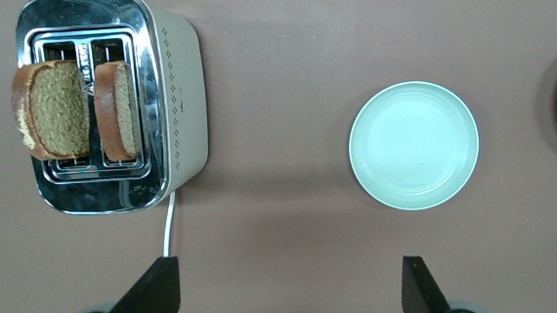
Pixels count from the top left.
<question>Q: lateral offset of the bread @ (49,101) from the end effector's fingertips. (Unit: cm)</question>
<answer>Just about 26.6 centimetres to the left.</answer>
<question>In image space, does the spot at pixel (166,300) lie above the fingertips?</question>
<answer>No.</answer>
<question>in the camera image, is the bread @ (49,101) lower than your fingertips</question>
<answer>No.</answer>
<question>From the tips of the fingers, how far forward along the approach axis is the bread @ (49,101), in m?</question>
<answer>0.229 metres or so.</answer>
